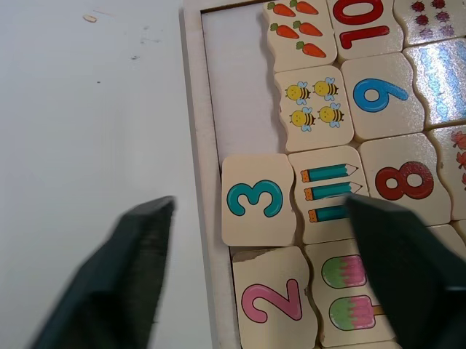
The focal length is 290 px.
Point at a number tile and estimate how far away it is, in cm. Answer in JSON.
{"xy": [277, 319], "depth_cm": 10.4}
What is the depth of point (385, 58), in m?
0.12
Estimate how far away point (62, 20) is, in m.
0.14
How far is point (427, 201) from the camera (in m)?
0.11
